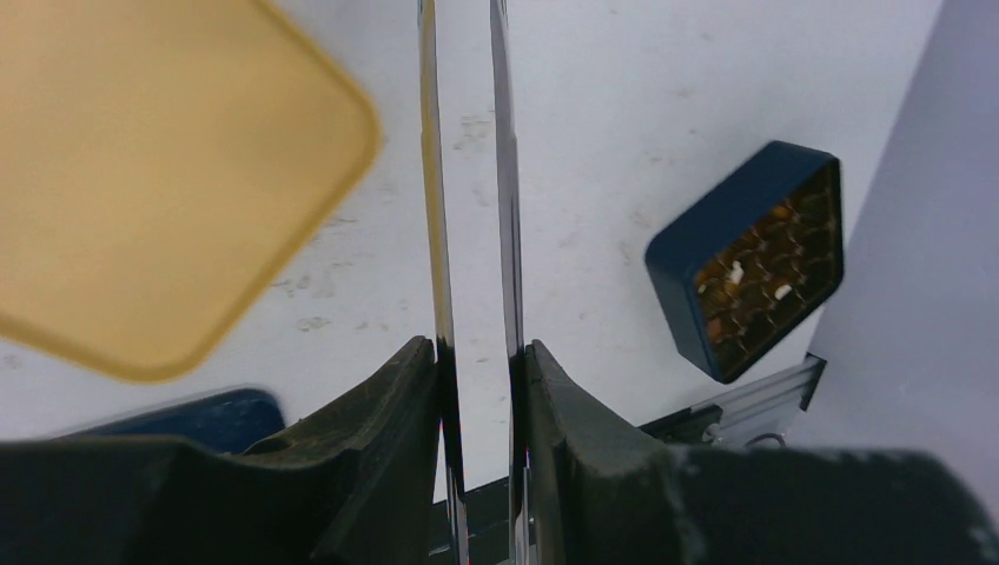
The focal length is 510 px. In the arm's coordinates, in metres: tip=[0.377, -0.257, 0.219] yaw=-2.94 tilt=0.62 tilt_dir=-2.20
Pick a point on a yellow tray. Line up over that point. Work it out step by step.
Yellow tray: at (189, 128)
Going straight down, the gripper lands at: (335, 177)
Error right in the image: about -0.071 m
Error up in the image: about 0.036 m
Image right, in the arm's axes = (cos(yaw), sin(yaw)) = (cos(-2.94), sin(-2.94)) = (-0.980, -0.200)
Image up, in the arm's axes = (-sin(yaw), cos(yaw)) = (0.200, -0.980)
Move = error right * image right + error up * image up = -0.071 * (-0.980, -0.200) + 0.036 * (0.200, -0.980) = (0.077, -0.021) m
New position = tip + move = (0.377, -0.257) + (0.077, -0.021) = (0.454, -0.278) m
Length of the move = sqrt(0.077^2 + (-0.021)^2) = 0.080 m
Lined up before moving (within 0.02 m)? 0.080 >= 0.02, so no
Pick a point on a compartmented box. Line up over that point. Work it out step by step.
Compartmented box: at (743, 261)
Going straight down, the gripper lands at: (335, 177)
Error right in the image: about 0.360 m
Error up in the image: about -0.118 m
Image right, in the arm's axes = (cos(yaw), sin(yaw)) = (cos(-2.94), sin(-2.94)) = (-0.980, -0.200)
Image up, in the arm's axes = (-sin(yaw), cos(yaw)) = (0.200, -0.980)
Move = error right * image right + error up * image up = 0.360 * (-0.980, -0.200) + (-0.118) * (0.200, -0.980) = (-0.376, 0.044) m
New position = tip + move = (0.377, -0.257) + (-0.376, 0.044) = (0.001, -0.213) m
Length of the move = sqrt((-0.376)^2 + 0.044^2) = 0.379 m
Lined up before moving (within 0.02 m)? 0.379 >= 0.02, so no
